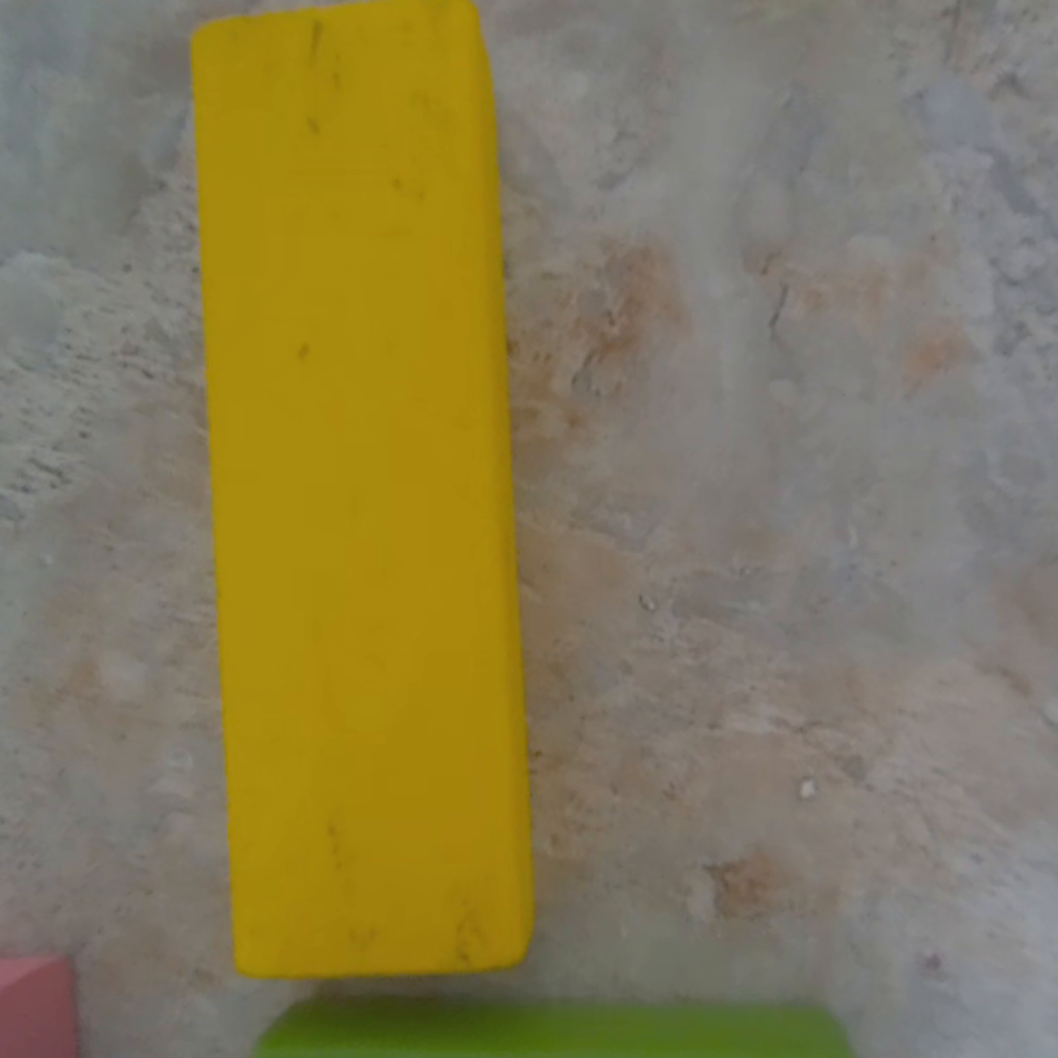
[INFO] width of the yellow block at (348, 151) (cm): 2.9
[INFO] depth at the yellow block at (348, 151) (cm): 8.2
